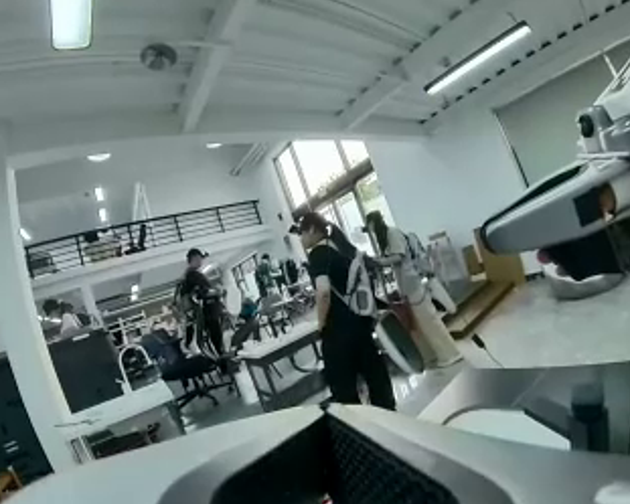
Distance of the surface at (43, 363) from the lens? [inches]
58.9 inches
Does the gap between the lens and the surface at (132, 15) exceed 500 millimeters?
yes
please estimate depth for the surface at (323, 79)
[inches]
106.7 inches
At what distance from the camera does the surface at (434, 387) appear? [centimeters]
230.2 centimeters
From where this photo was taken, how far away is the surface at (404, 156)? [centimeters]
500.8 centimeters
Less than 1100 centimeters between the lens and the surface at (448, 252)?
yes
